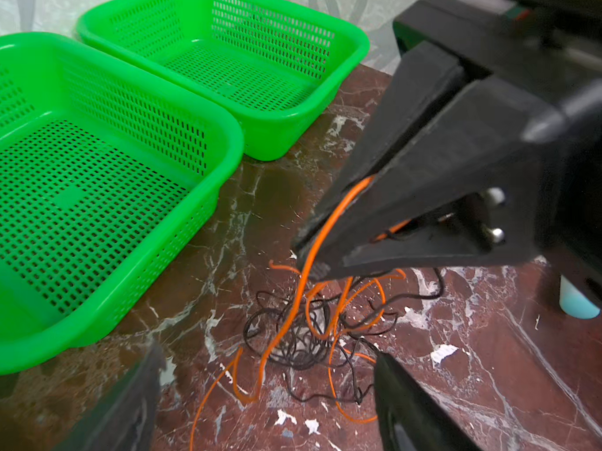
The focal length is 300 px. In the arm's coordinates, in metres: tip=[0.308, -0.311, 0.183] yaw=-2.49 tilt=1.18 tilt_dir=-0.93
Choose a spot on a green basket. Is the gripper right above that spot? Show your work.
Green basket: at (36, 169)
Where the gripper would land: (258, 432)
Offset right in the image ≈ -0.278 m
Offset up in the image ≈ 0.249 m
Image right, in the arm's axes = (cos(yaw), sin(yaw)) = (cos(-2.49), sin(-2.49)) = (-0.795, -0.606)
Image up, in the arm's axes = (-sin(yaw), cos(yaw)) = (0.606, -0.795)
Move = offset right * image right + offset up * image up = -0.278 * (-0.795, -0.606) + 0.249 * (0.606, -0.795) = (0.372, -0.029) m
New position = tip + move = (0.308, -0.311) + (0.372, -0.029) = (0.680, -0.340) m
Length of the move = sqrt(0.372^2 + (-0.029)^2) = 0.373 m
Lined up (within 0.02 m)? 0.373 >= 0.02, so no
